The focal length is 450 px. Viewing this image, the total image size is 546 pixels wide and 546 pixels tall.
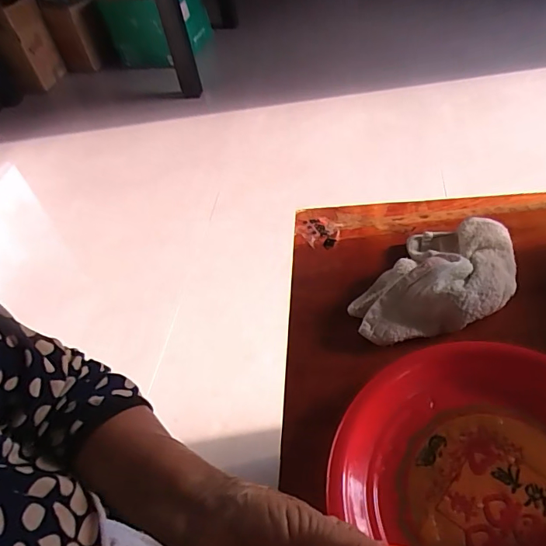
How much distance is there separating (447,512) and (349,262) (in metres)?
0.293

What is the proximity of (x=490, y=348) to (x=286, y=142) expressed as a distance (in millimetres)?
1357

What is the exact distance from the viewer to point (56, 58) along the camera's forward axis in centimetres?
236.8

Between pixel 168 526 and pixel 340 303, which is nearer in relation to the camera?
pixel 168 526

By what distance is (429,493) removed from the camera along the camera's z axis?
0.345 m

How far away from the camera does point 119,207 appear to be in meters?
1.688

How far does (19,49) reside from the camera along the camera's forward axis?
228.1cm

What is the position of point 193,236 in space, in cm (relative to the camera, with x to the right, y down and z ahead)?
(-25.1, -11.7, 148.9)

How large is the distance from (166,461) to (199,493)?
3.8cm

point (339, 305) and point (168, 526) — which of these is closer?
point (168, 526)

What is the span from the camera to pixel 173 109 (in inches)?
82.53

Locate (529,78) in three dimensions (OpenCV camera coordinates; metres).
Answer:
(1.037, -0.787, 1.740)

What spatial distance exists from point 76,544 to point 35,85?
2.533 meters

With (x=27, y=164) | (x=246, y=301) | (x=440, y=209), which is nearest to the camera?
(x=440, y=209)

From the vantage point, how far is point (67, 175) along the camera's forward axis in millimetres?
1853

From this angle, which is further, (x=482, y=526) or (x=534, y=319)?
(x=534, y=319)

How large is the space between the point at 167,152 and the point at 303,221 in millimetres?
1371

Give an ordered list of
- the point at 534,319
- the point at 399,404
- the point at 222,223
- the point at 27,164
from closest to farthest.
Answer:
1. the point at 399,404
2. the point at 534,319
3. the point at 222,223
4. the point at 27,164

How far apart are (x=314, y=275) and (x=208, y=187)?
113.1 centimetres

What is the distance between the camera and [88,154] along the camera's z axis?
1949 millimetres

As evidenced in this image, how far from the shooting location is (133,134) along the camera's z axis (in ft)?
6.597

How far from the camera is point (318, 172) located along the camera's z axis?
5.083 ft

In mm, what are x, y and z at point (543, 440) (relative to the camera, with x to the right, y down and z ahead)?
(227, 141, 354)
